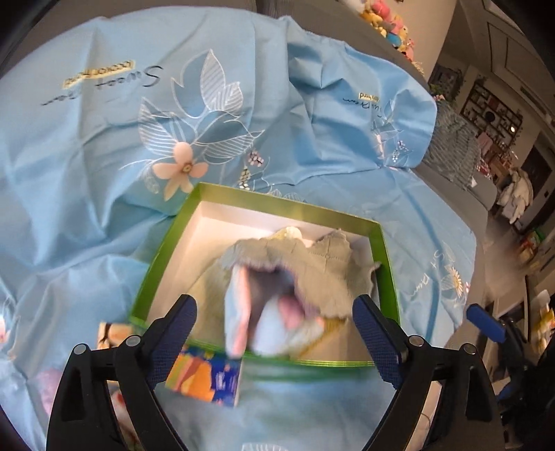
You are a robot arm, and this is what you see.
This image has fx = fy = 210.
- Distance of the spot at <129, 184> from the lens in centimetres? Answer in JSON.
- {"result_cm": 21.8}
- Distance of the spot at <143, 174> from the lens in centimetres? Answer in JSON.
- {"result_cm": 22.2}
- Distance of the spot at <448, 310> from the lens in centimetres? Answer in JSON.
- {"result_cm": 30.3}
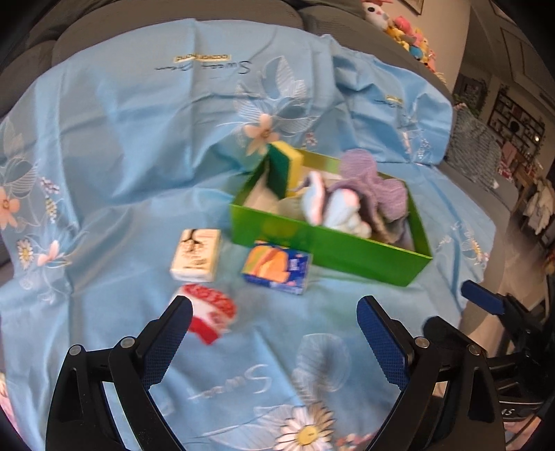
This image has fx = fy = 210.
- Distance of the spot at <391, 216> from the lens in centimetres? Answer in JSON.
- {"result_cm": 26.7}
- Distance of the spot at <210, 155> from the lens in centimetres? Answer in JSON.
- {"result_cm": 35.0}
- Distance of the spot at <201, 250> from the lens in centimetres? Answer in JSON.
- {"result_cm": 25.9}
